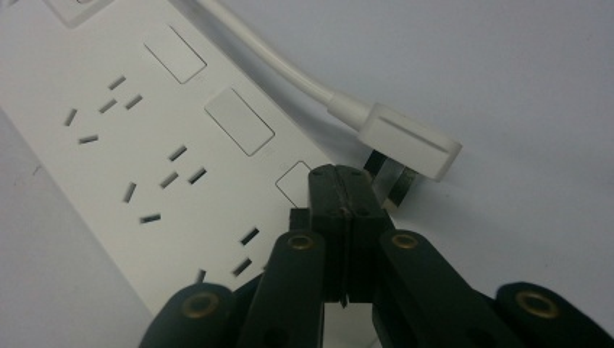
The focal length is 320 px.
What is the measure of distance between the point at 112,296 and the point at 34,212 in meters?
0.056

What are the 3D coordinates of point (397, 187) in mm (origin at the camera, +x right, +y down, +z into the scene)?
(38, 6, 132)

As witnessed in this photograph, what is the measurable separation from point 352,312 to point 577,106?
151mm

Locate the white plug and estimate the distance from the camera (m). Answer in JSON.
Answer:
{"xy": [406, 141], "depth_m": 0.112}

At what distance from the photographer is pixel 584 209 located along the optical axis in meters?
0.138

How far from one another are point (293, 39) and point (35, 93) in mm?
119

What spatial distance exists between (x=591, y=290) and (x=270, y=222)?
0.444 feet

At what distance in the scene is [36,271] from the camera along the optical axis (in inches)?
5.44

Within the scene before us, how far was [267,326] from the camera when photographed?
0.050 metres

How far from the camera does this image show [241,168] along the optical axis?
12.2cm

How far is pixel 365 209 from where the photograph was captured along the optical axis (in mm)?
79

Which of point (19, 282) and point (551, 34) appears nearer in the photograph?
point (19, 282)

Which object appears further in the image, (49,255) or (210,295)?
(49,255)

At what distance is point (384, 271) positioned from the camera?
0.225ft

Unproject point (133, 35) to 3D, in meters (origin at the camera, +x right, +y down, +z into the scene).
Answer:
(-0.077, -0.061, 0.139)

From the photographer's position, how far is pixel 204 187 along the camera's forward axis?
12.0 cm

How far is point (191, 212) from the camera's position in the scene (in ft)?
0.387

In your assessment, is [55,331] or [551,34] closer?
[55,331]
